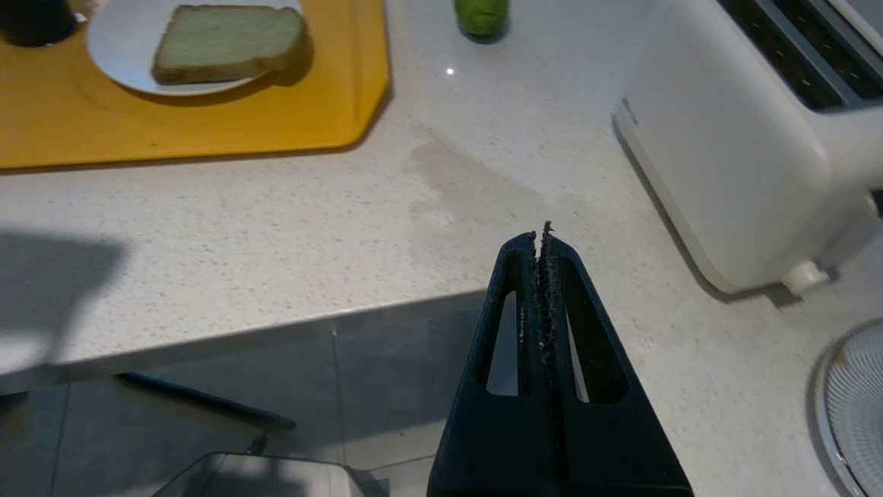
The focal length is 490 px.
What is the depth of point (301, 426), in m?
1.145
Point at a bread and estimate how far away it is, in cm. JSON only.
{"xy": [228, 43], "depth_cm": 47.0}
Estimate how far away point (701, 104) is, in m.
0.362
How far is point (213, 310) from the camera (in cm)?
37.7
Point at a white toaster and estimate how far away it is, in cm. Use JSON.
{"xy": [792, 138], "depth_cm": 29.8}
